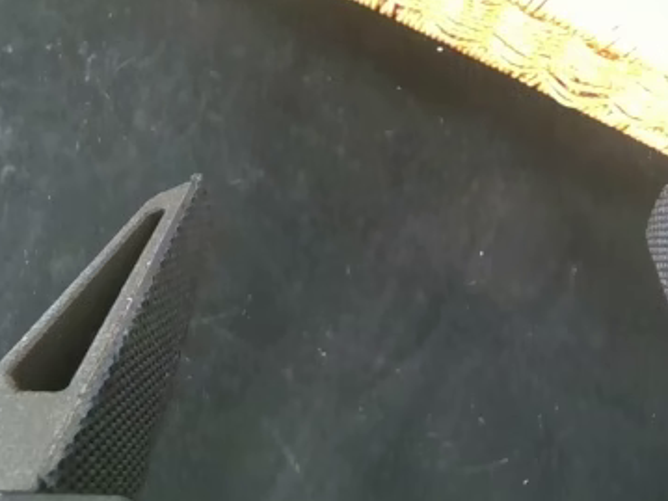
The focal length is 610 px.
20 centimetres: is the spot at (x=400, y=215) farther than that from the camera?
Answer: Yes
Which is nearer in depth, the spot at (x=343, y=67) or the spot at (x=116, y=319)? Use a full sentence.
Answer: Between the spot at (x=116, y=319) and the spot at (x=343, y=67), the nearer to the camera turns out to be the spot at (x=116, y=319).
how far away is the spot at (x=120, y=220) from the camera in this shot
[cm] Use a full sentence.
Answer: The range from the camera to the spot at (x=120, y=220) is 27.0 centimetres.
